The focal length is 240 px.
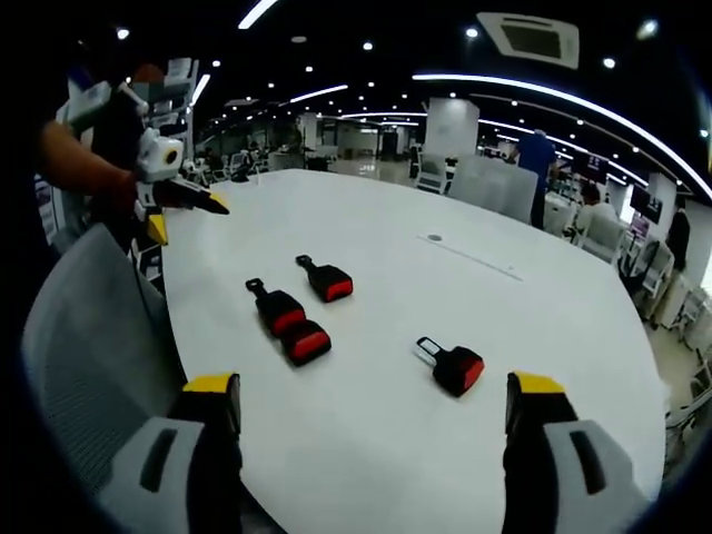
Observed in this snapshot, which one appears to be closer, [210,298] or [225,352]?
[225,352]

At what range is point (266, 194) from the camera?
0.956 m

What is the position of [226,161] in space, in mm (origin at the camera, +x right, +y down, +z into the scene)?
(-3174, -2557, 4294)

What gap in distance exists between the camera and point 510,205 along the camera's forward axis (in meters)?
0.935

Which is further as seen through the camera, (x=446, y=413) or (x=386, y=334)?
(x=386, y=334)

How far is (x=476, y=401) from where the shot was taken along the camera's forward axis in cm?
21.0

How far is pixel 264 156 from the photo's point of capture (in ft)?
15.780

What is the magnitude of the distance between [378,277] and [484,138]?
6.668 metres

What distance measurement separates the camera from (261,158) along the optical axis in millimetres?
4771

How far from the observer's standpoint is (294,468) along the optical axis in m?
0.143

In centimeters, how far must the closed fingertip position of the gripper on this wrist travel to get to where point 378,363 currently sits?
13.9

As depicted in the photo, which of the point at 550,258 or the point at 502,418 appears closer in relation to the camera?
the point at 502,418

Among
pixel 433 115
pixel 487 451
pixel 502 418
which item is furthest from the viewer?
pixel 433 115

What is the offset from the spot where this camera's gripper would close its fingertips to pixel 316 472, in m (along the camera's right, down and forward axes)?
(-0.045, 0.108, 0.018)

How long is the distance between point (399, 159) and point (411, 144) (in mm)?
551

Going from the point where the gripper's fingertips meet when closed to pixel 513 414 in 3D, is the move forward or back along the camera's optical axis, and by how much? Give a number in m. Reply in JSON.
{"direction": "back", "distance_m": 0.053}

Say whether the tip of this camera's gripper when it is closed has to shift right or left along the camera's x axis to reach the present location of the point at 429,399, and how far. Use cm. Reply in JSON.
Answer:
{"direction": "right", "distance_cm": 6.5}

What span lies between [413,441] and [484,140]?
22.556ft

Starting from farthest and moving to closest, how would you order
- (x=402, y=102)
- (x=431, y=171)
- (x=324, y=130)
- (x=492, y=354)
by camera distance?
(x=324, y=130) > (x=402, y=102) > (x=431, y=171) > (x=492, y=354)

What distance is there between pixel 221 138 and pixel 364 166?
4.072m

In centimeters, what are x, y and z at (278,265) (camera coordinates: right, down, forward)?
(-16.4, -1.4, 42.9)

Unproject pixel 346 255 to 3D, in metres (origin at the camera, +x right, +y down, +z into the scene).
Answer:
(-0.036, -0.036, 0.480)

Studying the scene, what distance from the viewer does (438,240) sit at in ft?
1.920

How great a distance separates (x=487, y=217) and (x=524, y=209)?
0.259 m

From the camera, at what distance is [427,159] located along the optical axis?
9.024 ft

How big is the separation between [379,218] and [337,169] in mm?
5407

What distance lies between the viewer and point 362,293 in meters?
0.372
